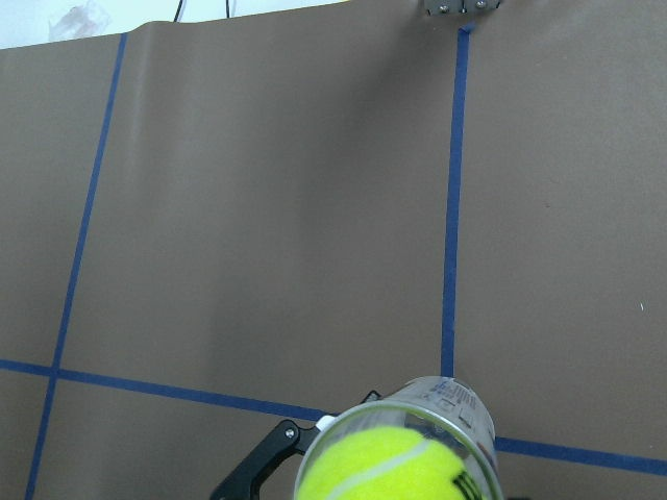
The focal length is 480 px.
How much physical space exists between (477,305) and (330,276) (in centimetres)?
12.8

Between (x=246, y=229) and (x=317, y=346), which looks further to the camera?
(x=246, y=229)

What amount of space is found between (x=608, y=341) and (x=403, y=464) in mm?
272

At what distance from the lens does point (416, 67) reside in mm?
447

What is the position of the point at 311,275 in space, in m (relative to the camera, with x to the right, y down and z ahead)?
(-0.021, 0.025, 0.436)

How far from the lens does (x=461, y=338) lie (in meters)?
0.39

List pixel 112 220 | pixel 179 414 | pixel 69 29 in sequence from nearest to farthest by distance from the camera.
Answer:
pixel 179 414 < pixel 112 220 < pixel 69 29

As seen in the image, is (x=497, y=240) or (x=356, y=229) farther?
(x=356, y=229)

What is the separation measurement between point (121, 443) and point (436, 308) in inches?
12.79

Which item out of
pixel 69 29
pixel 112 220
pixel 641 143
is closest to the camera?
pixel 641 143

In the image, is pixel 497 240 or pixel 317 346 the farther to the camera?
pixel 317 346

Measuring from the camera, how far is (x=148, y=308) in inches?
19.01

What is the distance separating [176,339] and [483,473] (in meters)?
0.36

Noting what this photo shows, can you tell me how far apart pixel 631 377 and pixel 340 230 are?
252 mm

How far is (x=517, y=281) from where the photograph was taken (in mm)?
381

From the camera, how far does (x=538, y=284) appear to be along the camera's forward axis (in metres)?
0.38

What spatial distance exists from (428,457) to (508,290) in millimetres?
252

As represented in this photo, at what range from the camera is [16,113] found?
0.60 meters

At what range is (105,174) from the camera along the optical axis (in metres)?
0.54

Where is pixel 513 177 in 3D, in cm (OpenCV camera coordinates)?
(14.9, -5.9, 39.9)

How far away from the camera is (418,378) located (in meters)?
0.38

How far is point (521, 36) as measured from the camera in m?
0.42

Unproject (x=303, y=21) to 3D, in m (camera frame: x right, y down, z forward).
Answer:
(-0.031, -0.235, 0.497)
